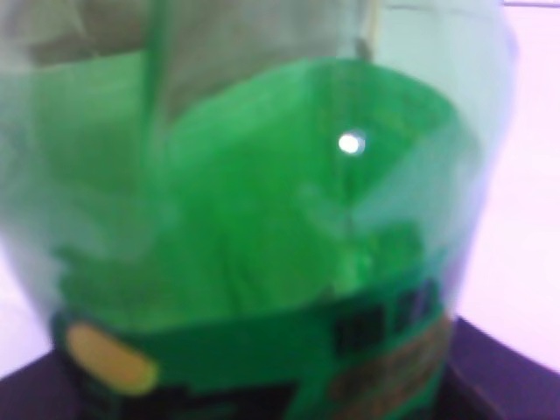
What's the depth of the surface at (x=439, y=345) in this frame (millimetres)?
74 millimetres.
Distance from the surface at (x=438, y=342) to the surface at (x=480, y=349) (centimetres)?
0.7 centimetres.
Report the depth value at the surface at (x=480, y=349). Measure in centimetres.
7.2 centimetres.
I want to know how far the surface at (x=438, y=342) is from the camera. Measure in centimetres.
7.5 centimetres.
